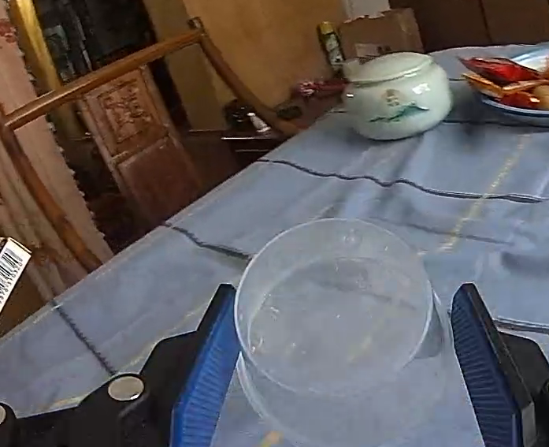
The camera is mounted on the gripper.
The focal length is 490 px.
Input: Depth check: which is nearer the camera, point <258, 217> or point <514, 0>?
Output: point <258, 217>
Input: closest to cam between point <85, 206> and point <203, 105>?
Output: point <85, 206>
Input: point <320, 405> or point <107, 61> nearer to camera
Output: point <320, 405>
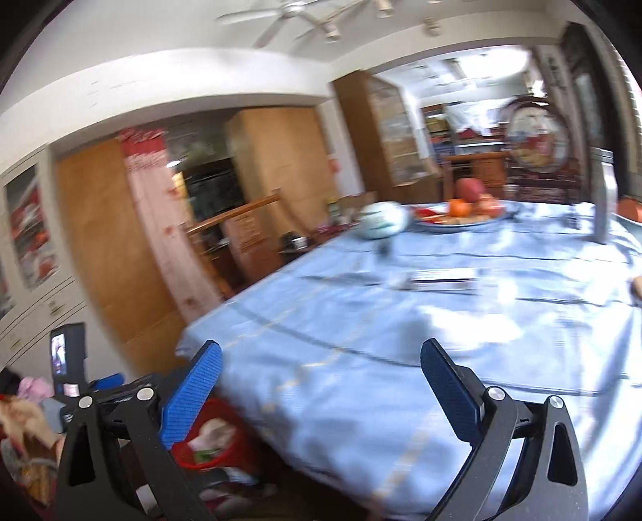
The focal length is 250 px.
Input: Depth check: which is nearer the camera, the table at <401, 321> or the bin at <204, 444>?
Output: the table
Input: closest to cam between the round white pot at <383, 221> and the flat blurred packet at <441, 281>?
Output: the flat blurred packet
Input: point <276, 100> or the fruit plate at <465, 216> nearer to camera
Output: the fruit plate at <465, 216>
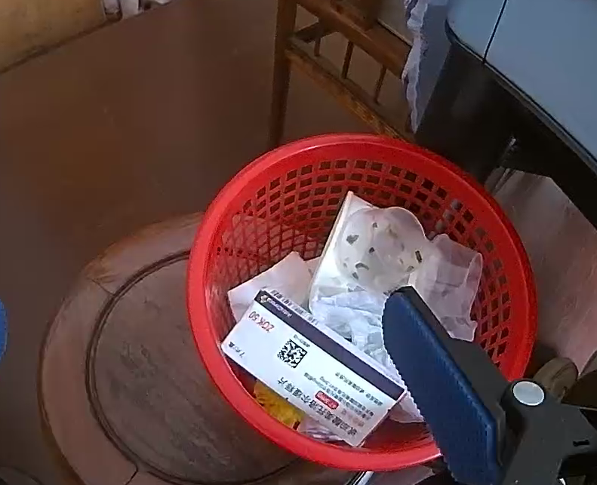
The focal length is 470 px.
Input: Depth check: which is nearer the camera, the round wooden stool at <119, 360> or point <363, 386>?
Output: point <363, 386>
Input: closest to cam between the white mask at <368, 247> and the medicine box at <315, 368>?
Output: the medicine box
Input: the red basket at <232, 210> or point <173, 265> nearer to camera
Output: the red basket at <232, 210>
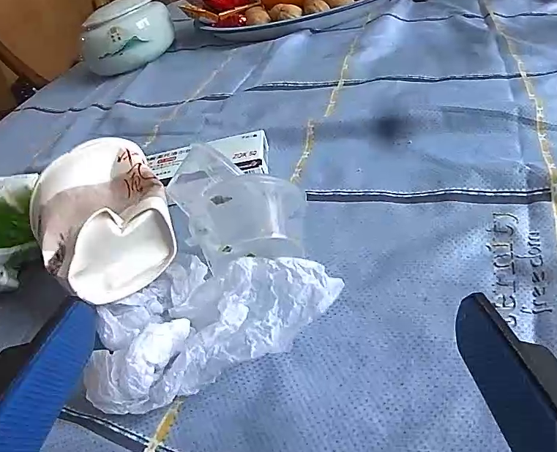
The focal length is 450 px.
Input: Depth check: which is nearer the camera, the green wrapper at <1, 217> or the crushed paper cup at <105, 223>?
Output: the crushed paper cup
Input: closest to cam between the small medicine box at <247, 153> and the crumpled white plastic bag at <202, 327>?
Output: the crumpled white plastic bag
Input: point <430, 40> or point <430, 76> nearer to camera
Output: point <430, 76>
